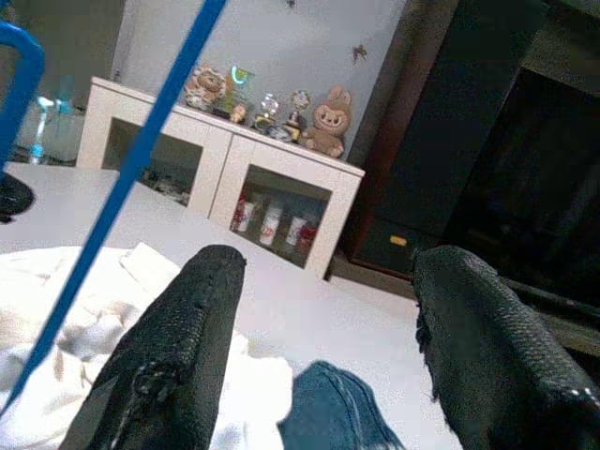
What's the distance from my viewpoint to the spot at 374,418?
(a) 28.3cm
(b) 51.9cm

(a)

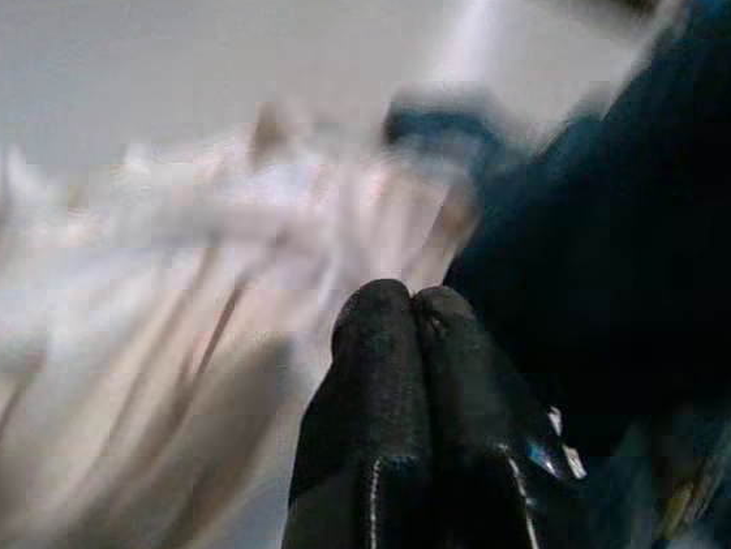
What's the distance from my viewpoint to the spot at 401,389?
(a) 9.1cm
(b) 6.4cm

(b)

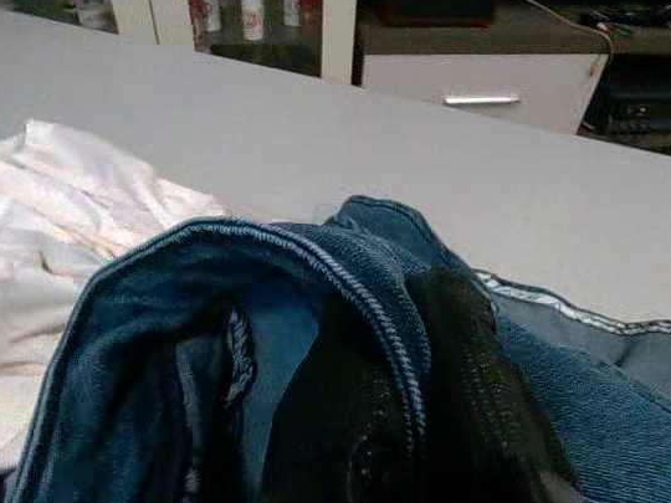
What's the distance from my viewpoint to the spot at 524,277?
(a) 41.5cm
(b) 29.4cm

(b)

